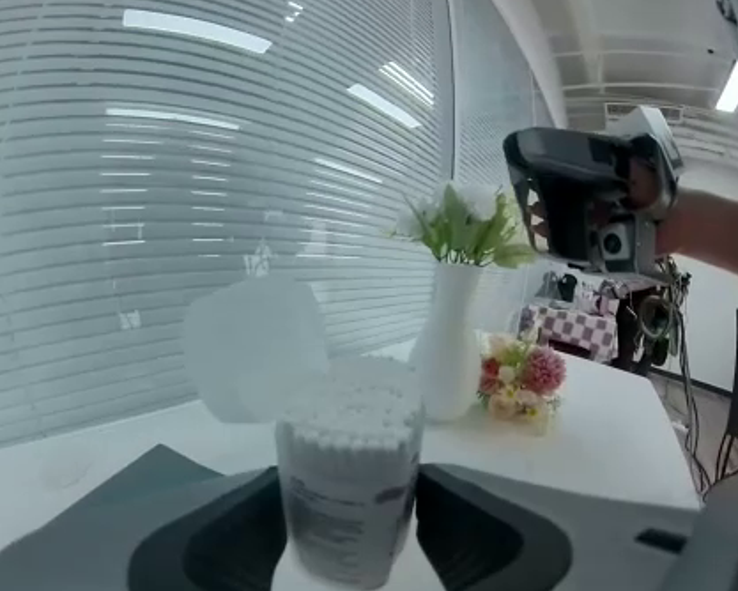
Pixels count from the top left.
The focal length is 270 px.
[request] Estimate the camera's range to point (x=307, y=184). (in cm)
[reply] 44.9 centimetres
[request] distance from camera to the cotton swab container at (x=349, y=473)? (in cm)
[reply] 5.8 centimetres
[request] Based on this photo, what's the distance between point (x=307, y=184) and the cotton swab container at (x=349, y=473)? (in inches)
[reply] 18.5 inches
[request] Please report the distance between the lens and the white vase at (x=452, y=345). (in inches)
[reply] 12.6 inches
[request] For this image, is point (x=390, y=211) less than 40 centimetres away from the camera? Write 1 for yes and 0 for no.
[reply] 0
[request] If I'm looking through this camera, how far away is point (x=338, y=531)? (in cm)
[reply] 6.0 centimetres
